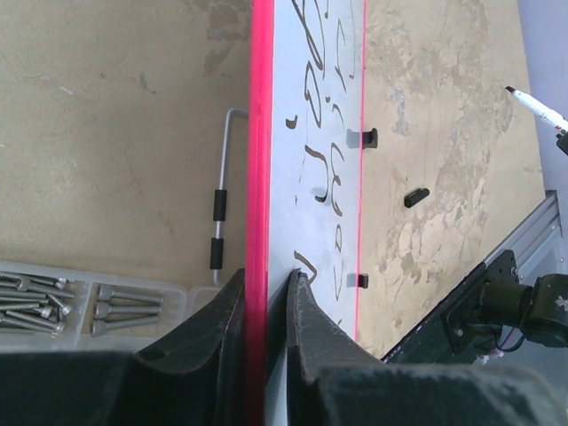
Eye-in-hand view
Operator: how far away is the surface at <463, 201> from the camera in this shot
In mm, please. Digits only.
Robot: 545
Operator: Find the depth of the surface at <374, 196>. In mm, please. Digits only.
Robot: 439
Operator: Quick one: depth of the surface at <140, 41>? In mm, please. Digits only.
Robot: 289
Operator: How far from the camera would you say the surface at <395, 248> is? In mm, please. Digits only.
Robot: 465
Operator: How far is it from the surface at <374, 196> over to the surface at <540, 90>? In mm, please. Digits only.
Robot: 451
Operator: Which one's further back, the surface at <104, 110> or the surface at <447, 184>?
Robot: surface at <447, 184>
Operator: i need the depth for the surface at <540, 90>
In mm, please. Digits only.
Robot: 654
